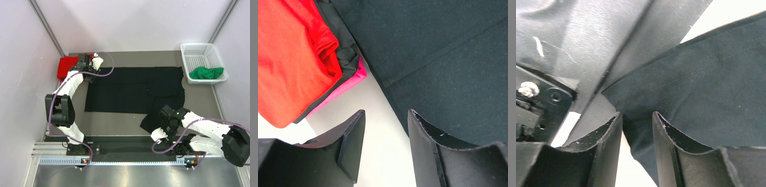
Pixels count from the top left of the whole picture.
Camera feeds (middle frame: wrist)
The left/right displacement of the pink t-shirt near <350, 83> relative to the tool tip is 2 in left.
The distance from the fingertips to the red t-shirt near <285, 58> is 7 in.
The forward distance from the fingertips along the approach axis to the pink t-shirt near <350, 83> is 4 in.
